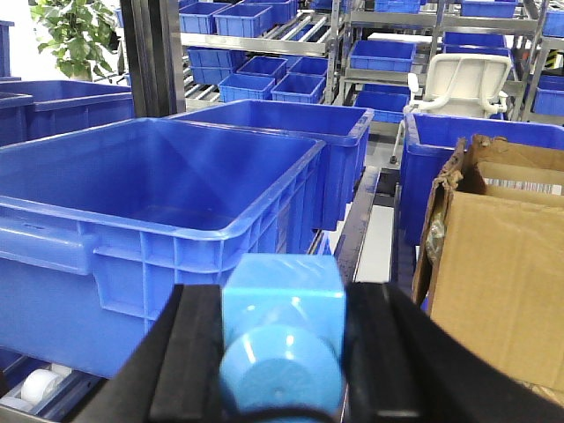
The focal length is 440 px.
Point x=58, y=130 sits 85.6 centimetres from the camera.
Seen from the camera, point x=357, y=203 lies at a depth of 82.5 centimetres.
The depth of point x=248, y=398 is 9.0 centimetres.
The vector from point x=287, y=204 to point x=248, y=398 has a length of 38.4 centimetres.
